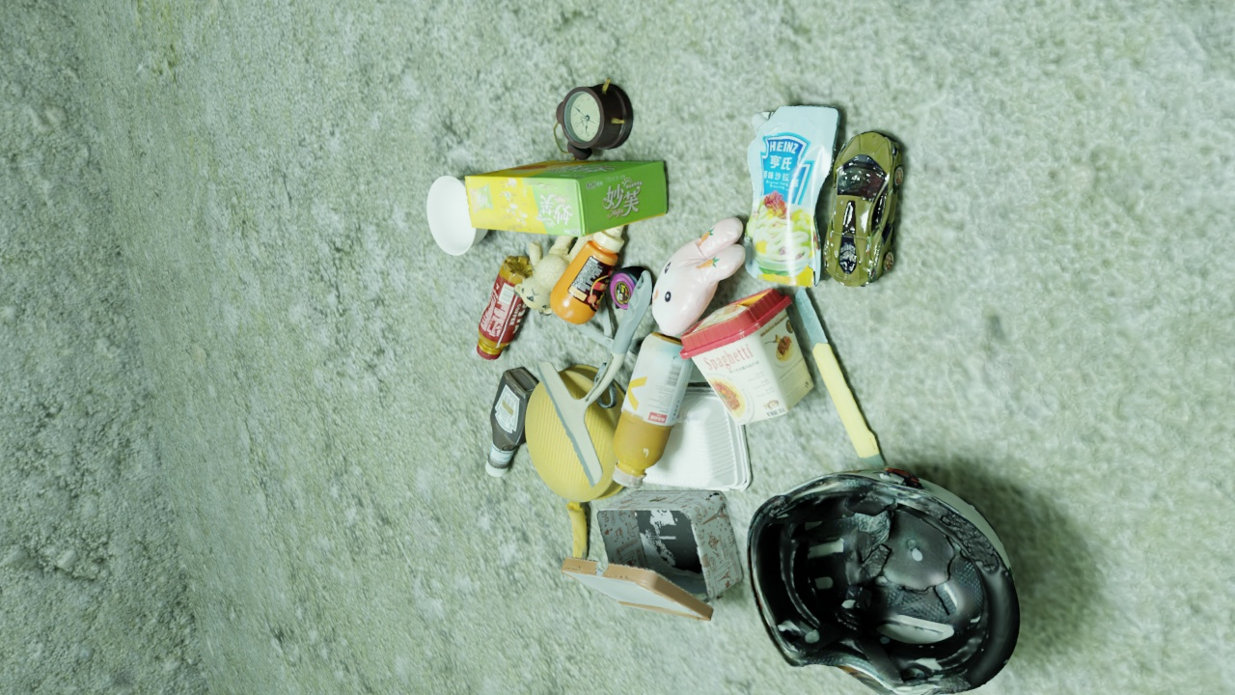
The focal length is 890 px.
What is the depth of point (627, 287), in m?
1.132
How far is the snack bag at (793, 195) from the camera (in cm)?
96.5
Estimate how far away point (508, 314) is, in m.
1.300
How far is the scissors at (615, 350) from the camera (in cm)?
119.6
